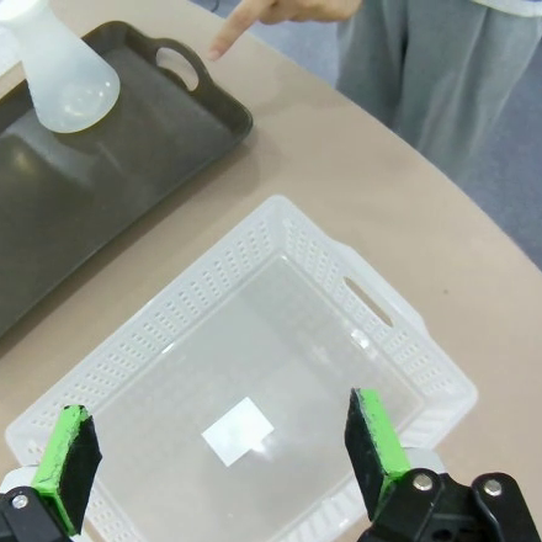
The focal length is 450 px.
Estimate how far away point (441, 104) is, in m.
0.660
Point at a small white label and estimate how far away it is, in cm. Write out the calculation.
Pixel: (242, 430)
Edges: (215, 451), (262, 413)
Apparent span = sqrt((262 - 215)^2 + (451 - 413)^2) = 60 px
Actual span: about 5.1 cm
Depth = focal length * actual span / apparent span = 450 * 5.1 / 60 = 38.2 cm
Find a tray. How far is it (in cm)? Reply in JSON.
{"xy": [20, 202], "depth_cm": 46.3}
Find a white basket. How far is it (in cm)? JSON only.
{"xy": [264, 327], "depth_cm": 38.4}
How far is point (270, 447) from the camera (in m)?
0.356
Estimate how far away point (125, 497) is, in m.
0.363
